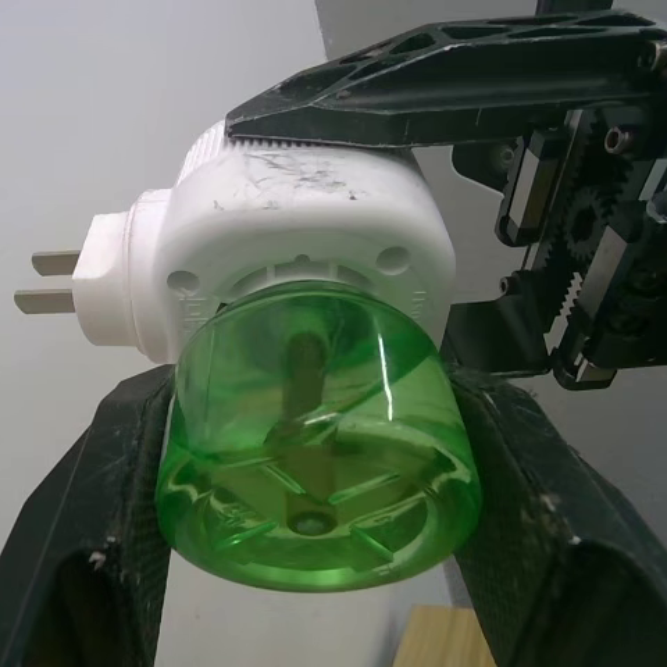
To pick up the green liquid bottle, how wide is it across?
about 3.7cm
